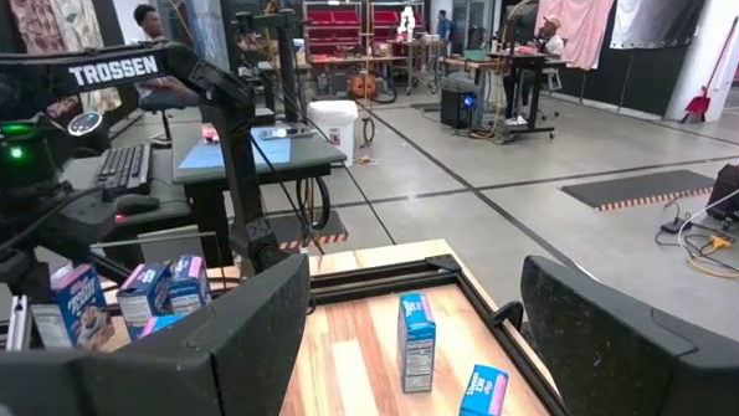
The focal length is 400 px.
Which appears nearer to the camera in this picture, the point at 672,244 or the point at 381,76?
the point at 672,244

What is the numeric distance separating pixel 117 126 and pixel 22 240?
4927mm

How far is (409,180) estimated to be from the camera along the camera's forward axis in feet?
11.832

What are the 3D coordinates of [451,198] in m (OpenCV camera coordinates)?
(0.665, -0.080, 3.223)

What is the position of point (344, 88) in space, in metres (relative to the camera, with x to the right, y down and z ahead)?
(-0.354, -1.729, 5.807)

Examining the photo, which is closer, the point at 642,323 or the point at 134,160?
the point at 642,323

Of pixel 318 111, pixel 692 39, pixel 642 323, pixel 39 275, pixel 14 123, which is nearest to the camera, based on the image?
pixel 642 323

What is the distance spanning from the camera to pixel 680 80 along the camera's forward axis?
485.0cm

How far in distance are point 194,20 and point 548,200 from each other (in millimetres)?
2825

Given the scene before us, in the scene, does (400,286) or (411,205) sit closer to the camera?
(400,286)

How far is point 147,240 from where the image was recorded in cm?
91.5

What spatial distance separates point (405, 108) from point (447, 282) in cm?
569.5

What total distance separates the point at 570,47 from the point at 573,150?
139.7cm

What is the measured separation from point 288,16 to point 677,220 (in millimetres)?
2942

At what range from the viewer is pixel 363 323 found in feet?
2.337

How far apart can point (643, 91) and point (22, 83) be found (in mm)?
6398

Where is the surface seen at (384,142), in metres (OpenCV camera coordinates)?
(0.182, -0.781, 4.756)

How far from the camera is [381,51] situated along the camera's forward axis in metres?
5.564

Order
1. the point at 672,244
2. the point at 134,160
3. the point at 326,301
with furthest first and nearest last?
the point at 672,244, the point at 134,160, the point at 326,301

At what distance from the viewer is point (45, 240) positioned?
479 mm

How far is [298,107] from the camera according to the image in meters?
1.462

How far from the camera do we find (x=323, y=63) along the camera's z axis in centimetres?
536.0

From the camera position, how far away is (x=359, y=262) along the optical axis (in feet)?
2.860
